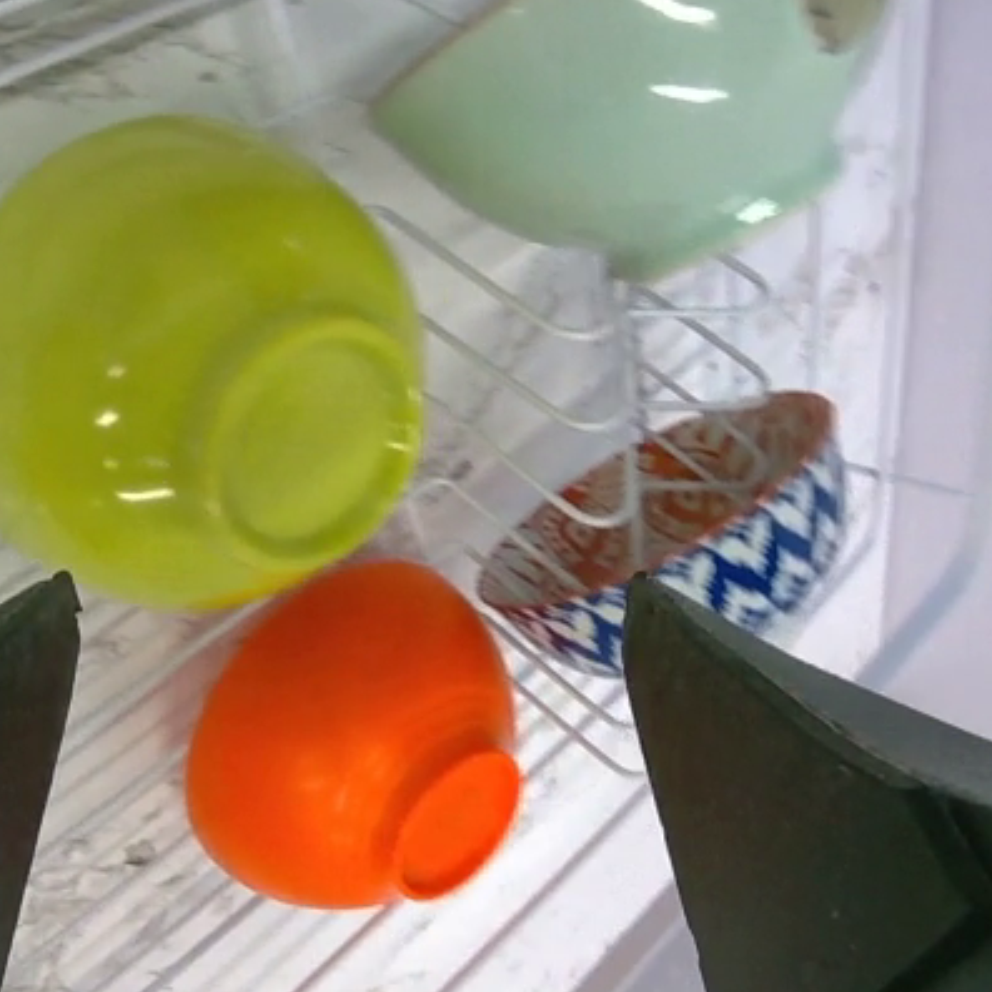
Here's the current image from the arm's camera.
### Based on the image, should the gripper go right or left to line up with the patterned bowl at (722, 532)?
right

### Relative to the gripper's fingertips, which is closer, the lime green bowl at (181, 361) or the orange bowl at (354, 777)?
the lime green bowl

### To place the patterned bowl at (722, 532) at the orange bowl at (354, 777), would a person move it down or up in the picture?
down

